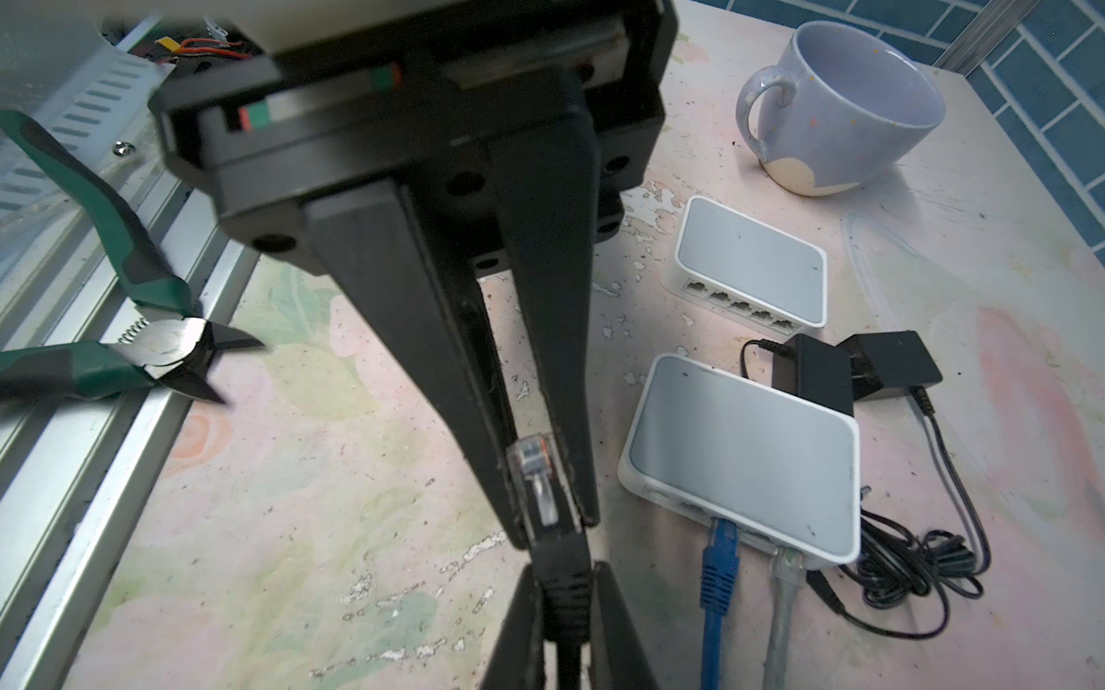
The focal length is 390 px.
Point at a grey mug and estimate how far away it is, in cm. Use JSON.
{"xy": [872, 89], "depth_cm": 31.8}
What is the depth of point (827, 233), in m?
0.32
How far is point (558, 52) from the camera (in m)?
0.07
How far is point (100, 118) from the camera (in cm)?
22.8
